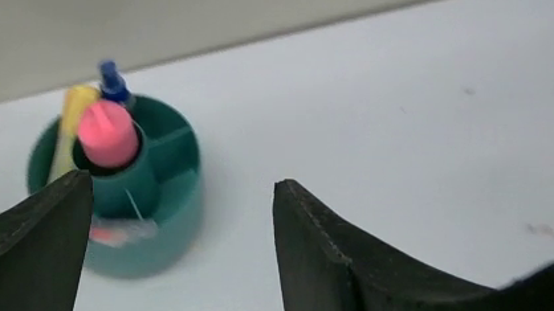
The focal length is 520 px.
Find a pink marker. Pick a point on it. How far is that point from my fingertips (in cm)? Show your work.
Where the fingertips would meet: at (178, 187), depth ≈ 14.9 cm
Pink marker: at (108, 134), depth ≈ 38.3 cm
Ahead = object depth - fingertip depth = 38.3 - 14.9 = 23.4 cm
Right of the fingertips ≈ -6.2 cm
Down from the fingertips ≈ -1.3 cm
Straight-line distance = √(ahead² + right² + down²) = √(23.4² + (-6.2)² + (-1.3)²) = 24.2 cm
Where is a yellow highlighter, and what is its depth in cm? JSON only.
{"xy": [77, 94], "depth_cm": 44.0}
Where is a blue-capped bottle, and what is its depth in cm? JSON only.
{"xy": [113, 85], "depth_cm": 42.7}
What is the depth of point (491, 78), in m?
0.593
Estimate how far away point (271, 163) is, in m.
0.541
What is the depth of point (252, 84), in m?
0.603
